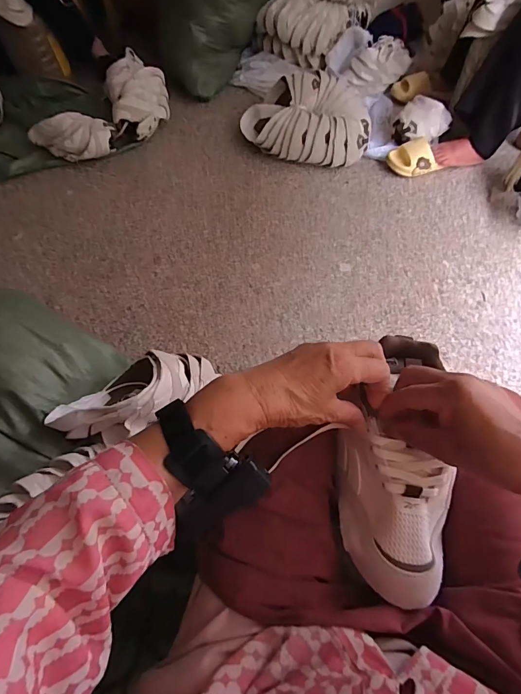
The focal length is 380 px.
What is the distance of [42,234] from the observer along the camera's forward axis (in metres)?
1.13

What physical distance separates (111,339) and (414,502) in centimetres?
80.9

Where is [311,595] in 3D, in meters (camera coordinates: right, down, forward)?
(0.044, 0.215, 0.325)

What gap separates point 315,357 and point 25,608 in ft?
0.79

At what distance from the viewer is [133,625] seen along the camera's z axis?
2.259ft

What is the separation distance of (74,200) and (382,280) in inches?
38.57

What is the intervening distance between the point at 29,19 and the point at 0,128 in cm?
37.3

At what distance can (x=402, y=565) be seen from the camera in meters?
0.32

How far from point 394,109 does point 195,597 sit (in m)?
1.65

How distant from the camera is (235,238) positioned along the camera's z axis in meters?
1.12

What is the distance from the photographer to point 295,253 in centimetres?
108.9

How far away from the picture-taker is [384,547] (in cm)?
32.9

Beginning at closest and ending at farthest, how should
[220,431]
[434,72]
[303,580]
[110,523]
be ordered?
[110,523], [220,431], [303,580], [434,72]

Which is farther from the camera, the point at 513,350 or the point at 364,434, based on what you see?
the point at 513,350

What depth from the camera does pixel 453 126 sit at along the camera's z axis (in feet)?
4.25

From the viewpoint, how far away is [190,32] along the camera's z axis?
1.32m

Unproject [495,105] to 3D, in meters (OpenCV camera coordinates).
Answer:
(0.710, -0.728, 1.135)

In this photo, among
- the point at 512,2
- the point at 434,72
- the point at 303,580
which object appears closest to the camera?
the point at 303,580

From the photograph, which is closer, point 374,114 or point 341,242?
point 341,242

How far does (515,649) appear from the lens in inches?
11.68

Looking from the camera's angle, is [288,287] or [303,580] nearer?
[303,580]

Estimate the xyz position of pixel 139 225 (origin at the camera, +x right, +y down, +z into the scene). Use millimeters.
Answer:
(-372, -372, 1152)

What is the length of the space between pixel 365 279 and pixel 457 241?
325mm
